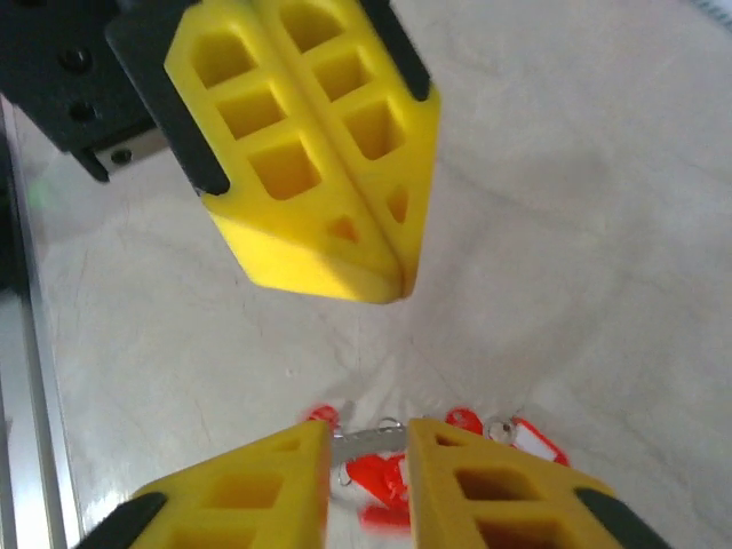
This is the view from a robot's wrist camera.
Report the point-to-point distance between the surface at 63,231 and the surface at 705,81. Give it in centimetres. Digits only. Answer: 62.1
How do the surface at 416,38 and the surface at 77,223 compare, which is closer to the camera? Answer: surface at 77,223
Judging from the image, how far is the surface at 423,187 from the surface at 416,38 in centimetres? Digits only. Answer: 46.4
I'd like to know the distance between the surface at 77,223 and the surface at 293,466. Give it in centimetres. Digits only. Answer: 41.4
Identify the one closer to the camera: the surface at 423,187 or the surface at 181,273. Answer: surface at 423,187
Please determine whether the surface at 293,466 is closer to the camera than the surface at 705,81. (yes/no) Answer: yes
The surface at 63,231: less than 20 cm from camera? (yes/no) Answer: no
